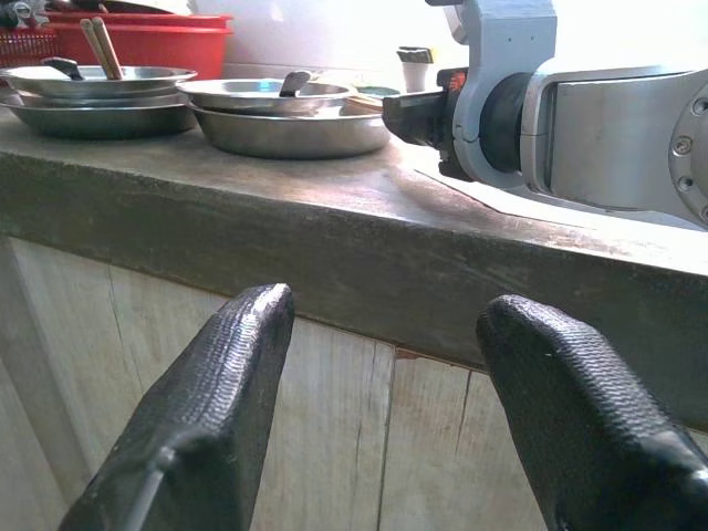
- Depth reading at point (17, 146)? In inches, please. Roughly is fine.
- Approx. 14in
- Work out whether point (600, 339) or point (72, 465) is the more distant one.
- Point (72, 465)
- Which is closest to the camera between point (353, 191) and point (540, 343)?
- Point (540, 343)
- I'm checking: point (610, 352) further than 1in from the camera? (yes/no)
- Yes
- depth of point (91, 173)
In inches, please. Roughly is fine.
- Approx. 12in
